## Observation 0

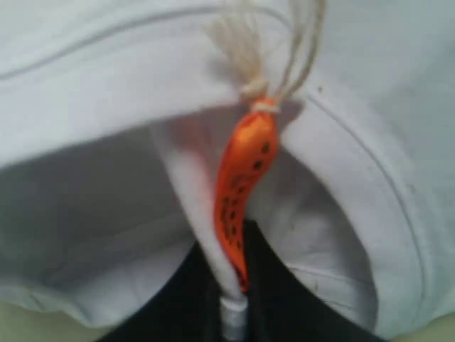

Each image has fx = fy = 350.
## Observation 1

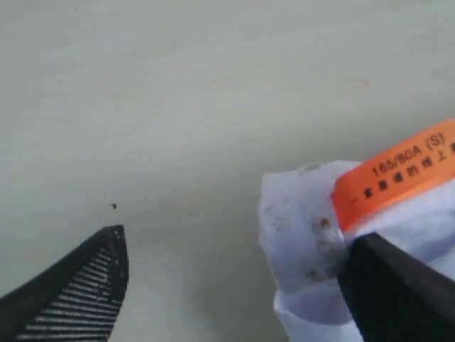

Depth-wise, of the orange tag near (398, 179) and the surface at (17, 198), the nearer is the orange tag near (398, 179).
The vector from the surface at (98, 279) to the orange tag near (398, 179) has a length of 0.084 meters.
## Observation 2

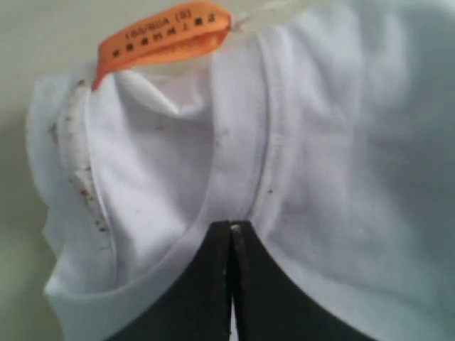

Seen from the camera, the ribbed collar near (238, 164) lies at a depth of 0.142 meters.
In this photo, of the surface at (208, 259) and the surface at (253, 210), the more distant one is the surface at (253, 210).
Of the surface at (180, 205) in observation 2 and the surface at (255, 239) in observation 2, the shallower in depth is the surface at (255, 239) in observation 2.
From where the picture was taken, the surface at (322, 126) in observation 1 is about 0.211 meters away.
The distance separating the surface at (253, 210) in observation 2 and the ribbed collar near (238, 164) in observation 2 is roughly 0.020 meters.
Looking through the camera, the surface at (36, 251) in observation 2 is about 0.150 meters away.
